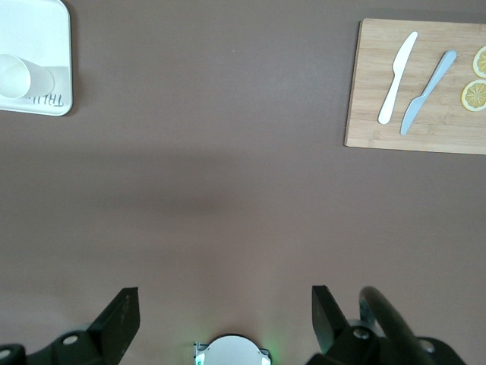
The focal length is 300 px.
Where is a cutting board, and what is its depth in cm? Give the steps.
Position in the image: (444, 127)
Opposite edges: (415, 150), (422, 21)
Size in pixels = √((422 - 415)² + (150 - 21)²) = 129 px
Physical size ≈ 23.9 cm
Distance = focal length × physical size / size in pixels = 300 × 23.9 / 129 = 55.6 cm
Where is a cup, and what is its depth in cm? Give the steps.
Position in the image: (24, 79)
Opposite edges: (26, 60), (26, 96)
Size in pixels = 96 - 60 = 36 px
Physical size ≈ 6.4 cm
Distance = focal length × physical size / size in pixels = 300 × 6.4 / 36 = 53.3 cm
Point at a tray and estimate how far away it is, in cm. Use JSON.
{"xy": [34, 26], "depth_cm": 56.9}
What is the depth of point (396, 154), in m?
0.609
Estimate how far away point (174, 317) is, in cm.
70.9
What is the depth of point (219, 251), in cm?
66.7
